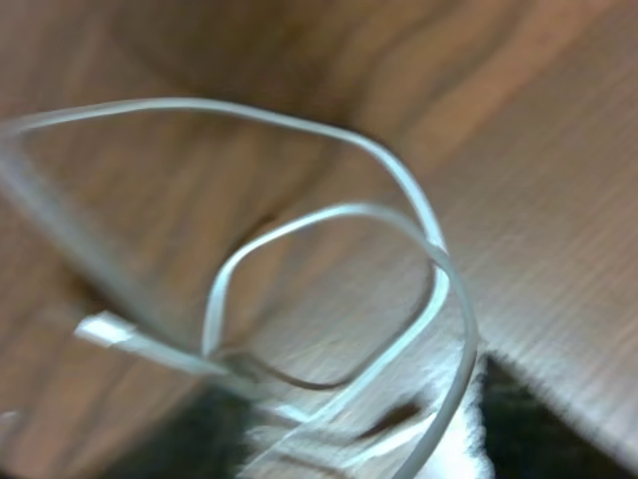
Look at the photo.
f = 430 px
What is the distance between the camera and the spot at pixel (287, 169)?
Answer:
The spot at pixel (287, 169) sits about 16.3 centimetres away.
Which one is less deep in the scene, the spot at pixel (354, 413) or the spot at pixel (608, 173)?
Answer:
It looks like the spot at pixel (608, 173) is nearer.
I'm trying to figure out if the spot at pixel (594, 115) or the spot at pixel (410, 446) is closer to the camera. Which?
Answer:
The spot at pixel (594, 115) is closest.
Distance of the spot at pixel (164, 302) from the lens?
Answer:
17.6 centimetres from the camera.
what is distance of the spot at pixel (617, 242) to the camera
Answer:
Its depth is about 16.1 centimetres.
